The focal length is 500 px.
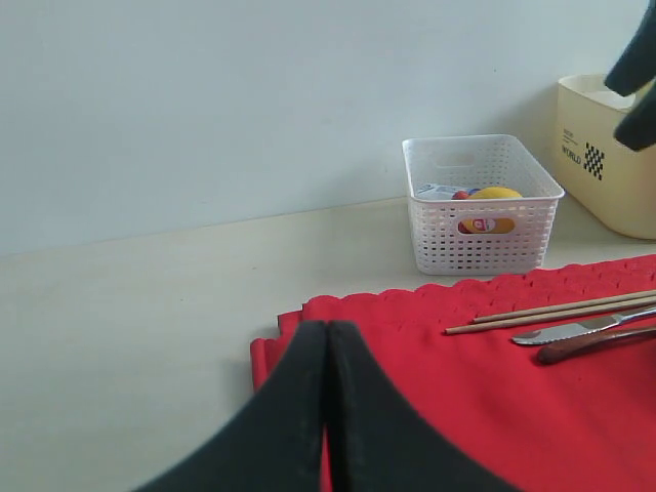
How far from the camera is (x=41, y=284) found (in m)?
0.597

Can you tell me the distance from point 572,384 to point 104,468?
0.347 m

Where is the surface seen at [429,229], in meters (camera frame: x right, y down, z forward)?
(0.109, 0.006, 0.527)

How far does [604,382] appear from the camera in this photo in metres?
0.388

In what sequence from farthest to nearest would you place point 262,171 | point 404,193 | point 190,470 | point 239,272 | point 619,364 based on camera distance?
point 404,193
point 262,171
point 239,272
point 619,364
point 190,470

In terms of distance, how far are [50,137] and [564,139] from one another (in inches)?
27.77

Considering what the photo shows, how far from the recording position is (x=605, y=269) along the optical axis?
1.710 ft

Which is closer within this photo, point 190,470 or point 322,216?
point 190,470

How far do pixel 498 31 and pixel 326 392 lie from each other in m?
0.713

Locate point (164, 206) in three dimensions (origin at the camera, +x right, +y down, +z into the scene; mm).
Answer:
(-220, -23, 687)

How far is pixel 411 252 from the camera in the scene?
1.999 ft

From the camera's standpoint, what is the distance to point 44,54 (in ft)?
1.891

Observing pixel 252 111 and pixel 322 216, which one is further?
pixel 322 216

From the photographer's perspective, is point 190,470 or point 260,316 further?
point 260,316

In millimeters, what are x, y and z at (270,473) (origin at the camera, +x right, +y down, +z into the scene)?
(-7, 30, 61)

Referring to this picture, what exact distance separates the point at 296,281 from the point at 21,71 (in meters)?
0.393

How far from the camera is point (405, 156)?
2.158 feet

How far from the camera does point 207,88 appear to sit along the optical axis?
0.636 metres

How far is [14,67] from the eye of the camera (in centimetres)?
57.5

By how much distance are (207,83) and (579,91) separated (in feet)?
1.800

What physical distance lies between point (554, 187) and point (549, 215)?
0.041 metres

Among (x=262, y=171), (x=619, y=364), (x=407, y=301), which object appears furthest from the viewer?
(x=262, y=171)

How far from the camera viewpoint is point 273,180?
28.04 inches
